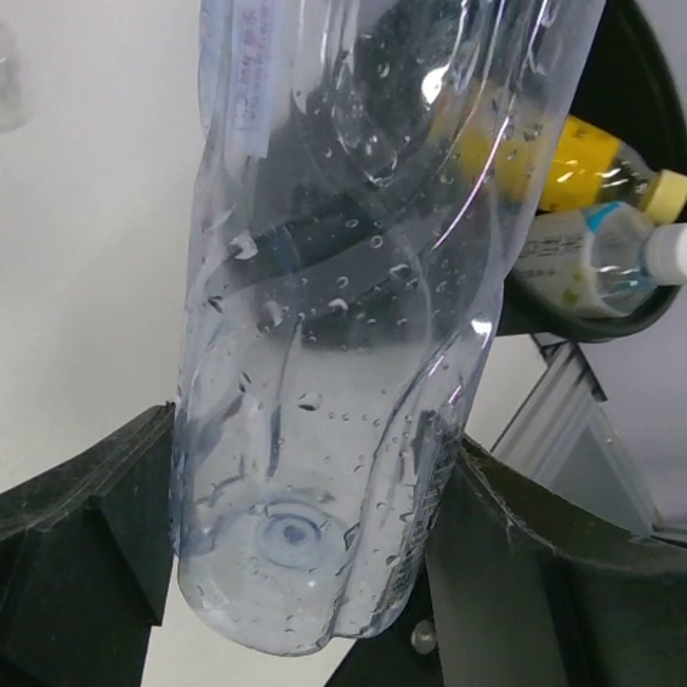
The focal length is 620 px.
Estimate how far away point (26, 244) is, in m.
0.422
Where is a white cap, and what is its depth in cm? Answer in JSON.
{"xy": [680, 249], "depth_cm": 29.8}
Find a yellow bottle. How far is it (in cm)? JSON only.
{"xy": [600, 172], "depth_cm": 35.2}
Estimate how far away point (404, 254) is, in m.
0.090
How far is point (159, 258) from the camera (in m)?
0.475
